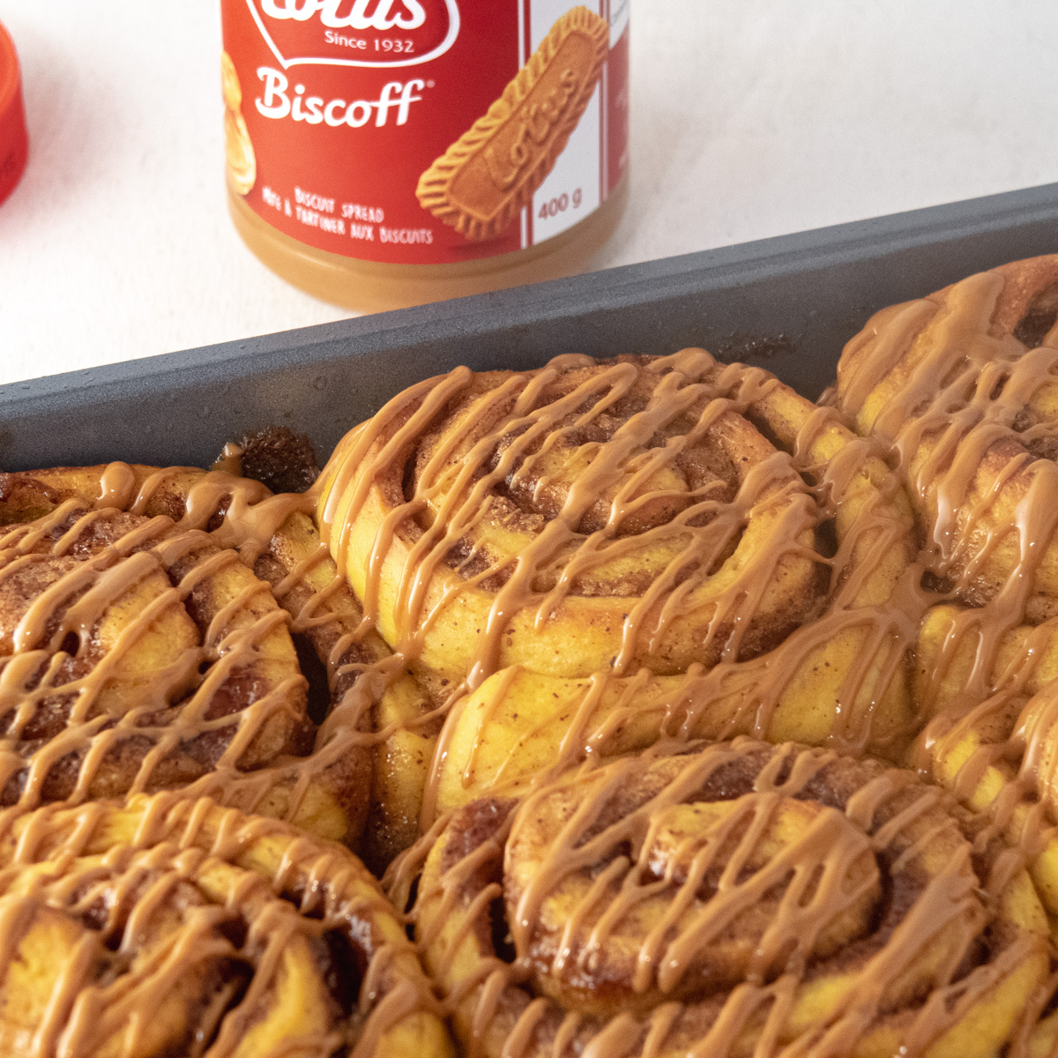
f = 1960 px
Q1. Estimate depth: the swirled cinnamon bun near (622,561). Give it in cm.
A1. 29.6 centimetres.

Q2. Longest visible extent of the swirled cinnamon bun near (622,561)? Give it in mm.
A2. 90 millimetres.

